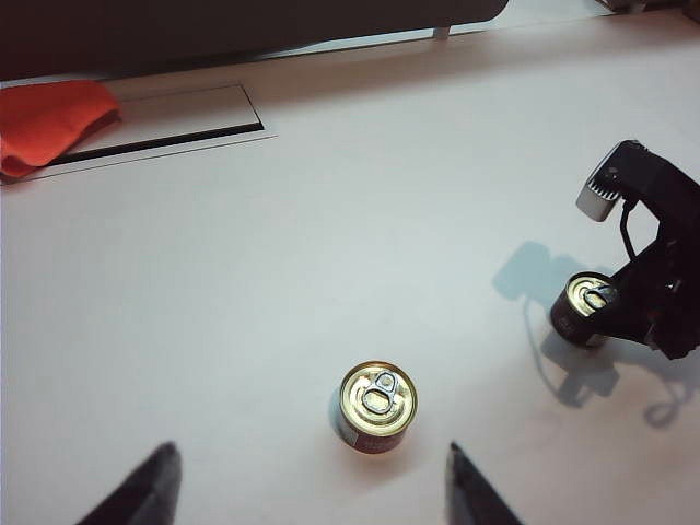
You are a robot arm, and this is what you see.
**Tell me how far into the scene point (276, 199) sits, measured from the camera.**
Approximately 51.3cm.

**Of the two, point (39, 243) and point (447, 37), which one is farther back?**
The more distant is point (447, 37).

**Estimate depth: point (21, 392).**
The depth is 36.3cm.

**Point (408, 478) or point (471, 343): which one is farther away from the camera?**
I think point (471, 343).

**In this picture, how far from the camera is point (551, 26)?**
82.5cm, roughly.

